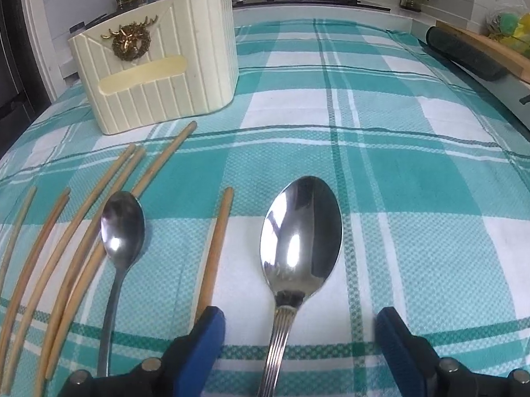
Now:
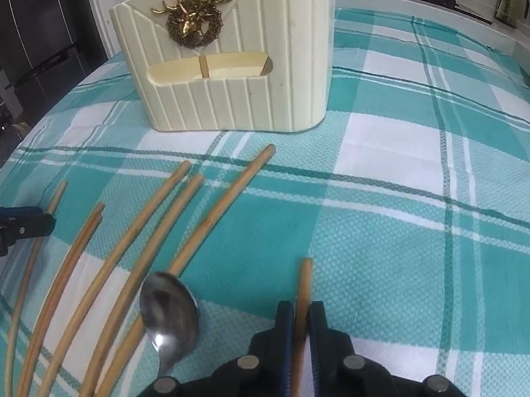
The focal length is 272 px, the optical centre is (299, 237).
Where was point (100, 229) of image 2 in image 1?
[68, 204]
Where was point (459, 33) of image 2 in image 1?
[359, 24]
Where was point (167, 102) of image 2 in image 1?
[113, 108]
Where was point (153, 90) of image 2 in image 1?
[103, 99]
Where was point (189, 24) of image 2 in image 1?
[128, 42]
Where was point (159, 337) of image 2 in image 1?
[115, 240]
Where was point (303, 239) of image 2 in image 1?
[219, 167]
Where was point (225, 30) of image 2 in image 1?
[153, 44]
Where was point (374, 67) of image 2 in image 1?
[275, 62]
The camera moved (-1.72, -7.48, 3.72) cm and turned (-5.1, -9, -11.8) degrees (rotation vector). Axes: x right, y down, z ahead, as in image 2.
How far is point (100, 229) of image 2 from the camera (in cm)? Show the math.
Match in image 1: (68, 204)
Lens distortion: too large to triangulate
Depth by eye ≈ 15.3 cm
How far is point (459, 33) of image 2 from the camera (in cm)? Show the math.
Match in image 1: (359, 24)
Lens distortion: too large to triangulate
Depth by eye ≈ 37.1 cm
